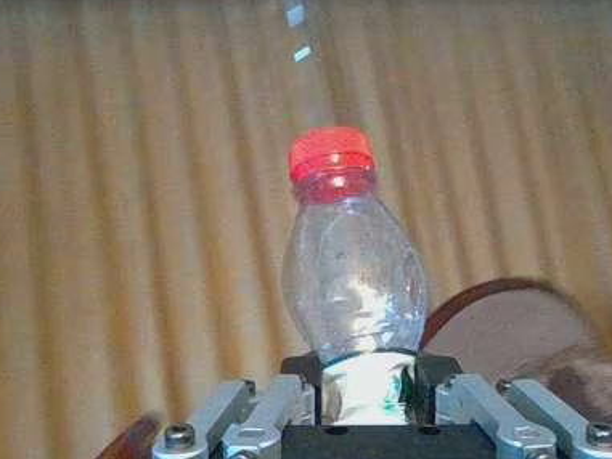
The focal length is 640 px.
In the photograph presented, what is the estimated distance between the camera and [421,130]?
2310 mm

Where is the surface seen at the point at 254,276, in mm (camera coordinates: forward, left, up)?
(2080, 166, -154)

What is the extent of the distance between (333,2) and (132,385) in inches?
59.03

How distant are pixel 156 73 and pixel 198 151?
0.299 meters

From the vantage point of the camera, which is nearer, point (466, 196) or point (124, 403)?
point (124, 403)

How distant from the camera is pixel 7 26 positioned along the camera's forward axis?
80.48 inches

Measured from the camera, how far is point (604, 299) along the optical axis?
2.360 metres

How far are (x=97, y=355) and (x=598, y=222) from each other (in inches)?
73.67

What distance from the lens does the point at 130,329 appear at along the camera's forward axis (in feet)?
6.466

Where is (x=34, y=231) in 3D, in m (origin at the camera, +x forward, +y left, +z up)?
(1.958, 0.823, -0.007)

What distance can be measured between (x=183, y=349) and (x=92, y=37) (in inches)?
41.69

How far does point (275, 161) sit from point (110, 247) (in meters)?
0.626

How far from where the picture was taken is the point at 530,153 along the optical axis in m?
2.399

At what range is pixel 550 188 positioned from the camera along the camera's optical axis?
2.393 meters

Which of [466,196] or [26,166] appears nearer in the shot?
[26,166]

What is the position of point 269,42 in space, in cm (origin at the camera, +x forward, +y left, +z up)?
(222.8, 12.8, 65.9)

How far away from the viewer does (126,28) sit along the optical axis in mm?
2132

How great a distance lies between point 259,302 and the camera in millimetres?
2079

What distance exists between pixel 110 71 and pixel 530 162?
155.6cm

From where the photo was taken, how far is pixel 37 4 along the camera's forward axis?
208.1cm
